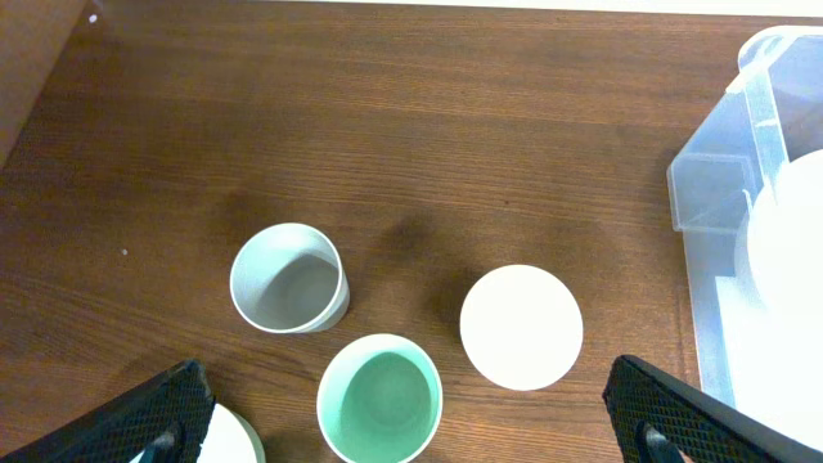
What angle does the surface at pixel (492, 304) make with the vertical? 89 degrees
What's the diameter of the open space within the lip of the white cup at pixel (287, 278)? 0.073 meters
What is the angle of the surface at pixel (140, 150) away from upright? 90 degrees
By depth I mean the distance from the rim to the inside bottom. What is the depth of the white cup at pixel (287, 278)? 0.084 meters
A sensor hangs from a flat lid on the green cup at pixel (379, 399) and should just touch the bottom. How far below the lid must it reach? 0.080 meters
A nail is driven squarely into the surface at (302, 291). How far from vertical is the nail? 8 degrees
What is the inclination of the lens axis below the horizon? 69 degrees
